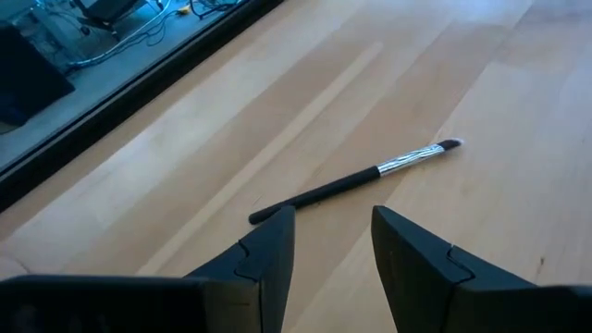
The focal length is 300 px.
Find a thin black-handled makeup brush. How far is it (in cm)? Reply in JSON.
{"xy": [376, 171], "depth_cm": 17.6}
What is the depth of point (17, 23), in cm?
209.7
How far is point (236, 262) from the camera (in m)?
0.066
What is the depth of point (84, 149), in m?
0.258
